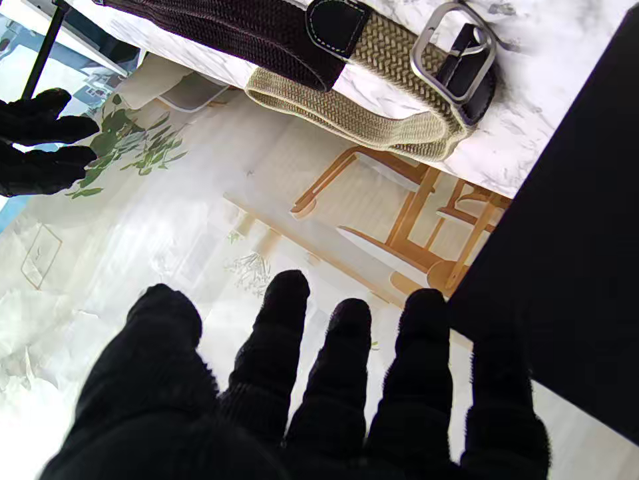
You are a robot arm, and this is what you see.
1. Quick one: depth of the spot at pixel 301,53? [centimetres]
around 29.1 cm
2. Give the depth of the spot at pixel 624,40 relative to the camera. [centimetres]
around 14.2 cm
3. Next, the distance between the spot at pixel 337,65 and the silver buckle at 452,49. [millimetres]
around 128 mm
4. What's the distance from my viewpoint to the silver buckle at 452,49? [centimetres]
around 20.3 cm
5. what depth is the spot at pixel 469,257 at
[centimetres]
around 53.2 cm
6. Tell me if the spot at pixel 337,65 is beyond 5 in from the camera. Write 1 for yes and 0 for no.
1
